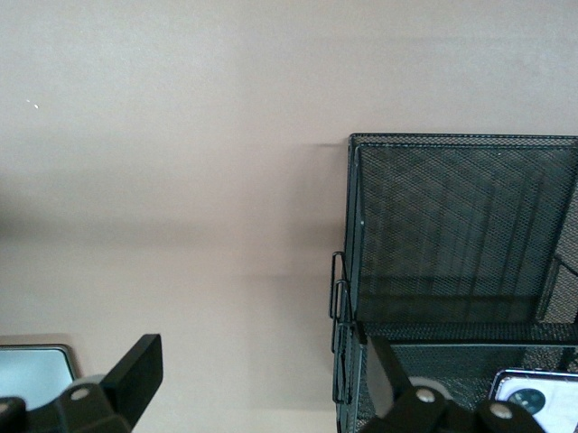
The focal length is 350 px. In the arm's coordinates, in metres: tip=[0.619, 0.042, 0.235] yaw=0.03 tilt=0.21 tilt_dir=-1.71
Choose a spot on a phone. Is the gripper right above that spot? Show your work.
Phone: pixel (546, 394)
Going straight down, the gripper lands at: (286, 204)
Gap right in the picture ≈ 0.222 m
Gap up in the picture ≈ -0.126 m
Picture right, in the arm's axes = (cos(yaw), sin(yaw)) = (cos(0.03), sin(0.03)) = (1.000, 0.030)
Picture up, in the arm's axes = (-sin(yaw), cos(yaw)) = (-0.030, 1.000)
Move = gap right × picture right + gap up × picture up = 0.222 × (1.000, 0.030) + (-0.126) × (-0.030, 1.000) = (0.226, -0.119) m
Target = tip + move = (0.619, 0.042) + (0.226, -0.119) = (0.845, -0.077) m
Length of the move = √(0.226² + (-0.119)²) = 0.255 m
Lined up (within 0.02 m)? 0.255 ≥ 0.02, so no
